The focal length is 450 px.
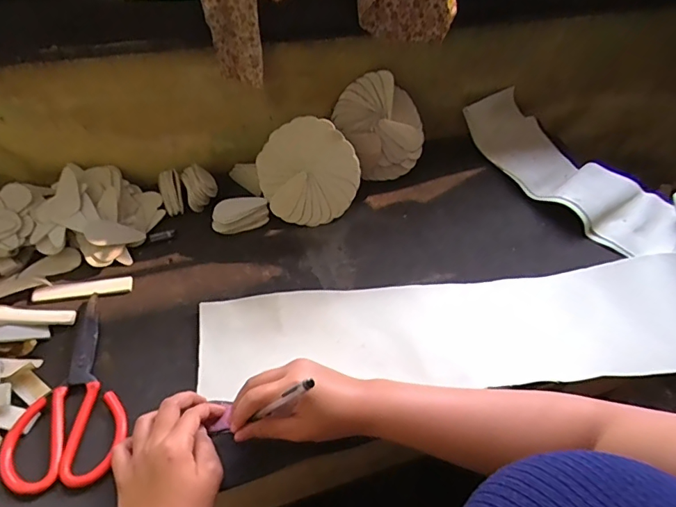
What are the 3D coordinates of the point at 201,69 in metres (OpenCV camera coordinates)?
(-0.173, -0.234, 0.575)

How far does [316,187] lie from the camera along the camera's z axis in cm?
59.5

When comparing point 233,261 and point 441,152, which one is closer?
point 233,261

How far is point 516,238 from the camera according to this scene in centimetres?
63.5

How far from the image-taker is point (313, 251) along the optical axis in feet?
1.954

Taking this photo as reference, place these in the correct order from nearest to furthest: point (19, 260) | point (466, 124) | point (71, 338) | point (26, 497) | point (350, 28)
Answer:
point (26, 497), point (71, 338), point (19, 260), point (350, 28), point (466, 124)

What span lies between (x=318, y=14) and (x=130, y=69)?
256 mm

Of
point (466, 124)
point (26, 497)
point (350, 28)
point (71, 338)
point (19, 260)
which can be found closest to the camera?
point (26, 497)

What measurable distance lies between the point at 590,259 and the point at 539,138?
25.1 centimetres

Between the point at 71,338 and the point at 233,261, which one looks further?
the point at 233,261

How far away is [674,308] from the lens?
537 mm

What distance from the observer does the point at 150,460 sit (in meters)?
0.368

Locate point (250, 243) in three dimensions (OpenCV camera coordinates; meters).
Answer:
(-0.117, -0.013, 0.606)

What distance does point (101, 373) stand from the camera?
1.513 ft

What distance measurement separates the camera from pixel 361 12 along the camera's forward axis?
600mm

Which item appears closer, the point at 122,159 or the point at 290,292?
the point at 290,292

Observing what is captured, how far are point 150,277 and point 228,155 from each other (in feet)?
0.765

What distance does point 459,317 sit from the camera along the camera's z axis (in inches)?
21.99

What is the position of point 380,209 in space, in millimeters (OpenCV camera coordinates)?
(62, -64, 663)

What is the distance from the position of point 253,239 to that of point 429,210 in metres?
0.253

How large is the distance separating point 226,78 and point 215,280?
26.2 centimetres

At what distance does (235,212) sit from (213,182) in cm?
6.4

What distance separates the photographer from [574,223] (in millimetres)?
642
